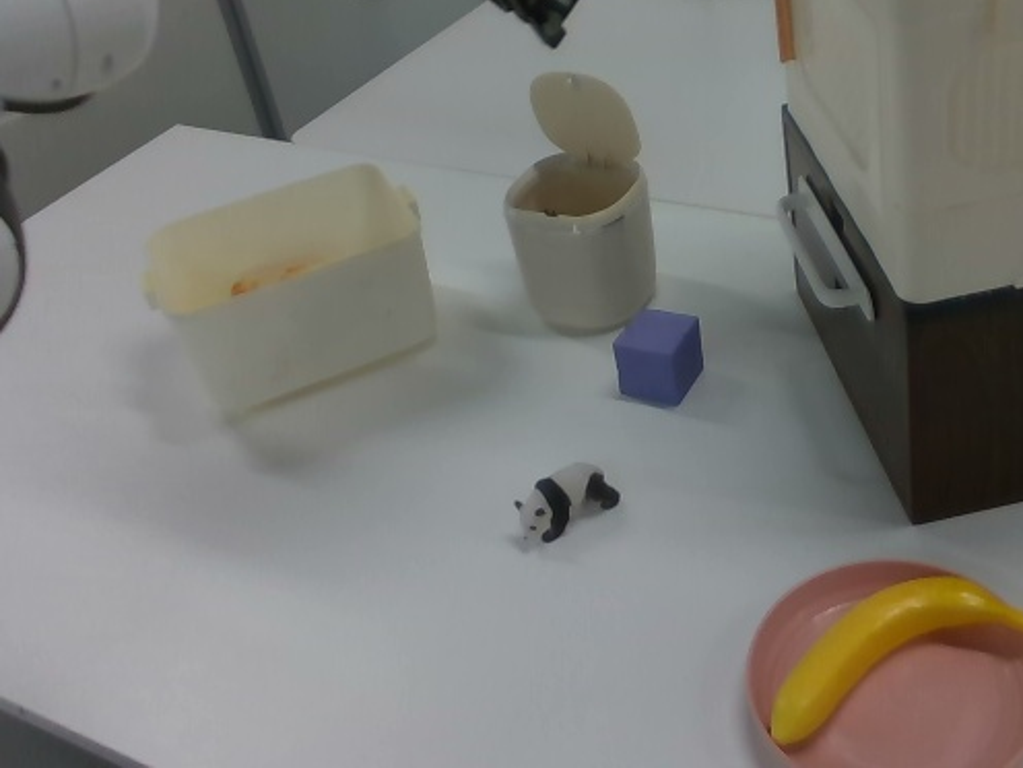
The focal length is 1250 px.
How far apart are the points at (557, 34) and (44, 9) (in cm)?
53.7
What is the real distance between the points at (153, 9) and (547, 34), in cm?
46.6
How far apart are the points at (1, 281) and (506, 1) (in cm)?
57.1
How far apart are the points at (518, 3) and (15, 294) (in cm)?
54.8
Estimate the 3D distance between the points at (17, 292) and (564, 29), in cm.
60.8
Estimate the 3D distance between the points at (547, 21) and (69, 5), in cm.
48.1
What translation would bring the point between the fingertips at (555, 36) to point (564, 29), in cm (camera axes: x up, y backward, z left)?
0.2, 1.6, -0.9
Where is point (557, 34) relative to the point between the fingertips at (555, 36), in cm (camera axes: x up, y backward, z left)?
-0.2, 2.1, -0.4
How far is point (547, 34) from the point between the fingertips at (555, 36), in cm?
2.2
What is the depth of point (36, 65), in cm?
62.7
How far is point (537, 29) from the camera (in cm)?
110.5
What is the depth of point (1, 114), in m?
0.63
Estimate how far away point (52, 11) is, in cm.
62.6
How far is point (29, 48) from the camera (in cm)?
62.0
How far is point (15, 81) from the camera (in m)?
0.62
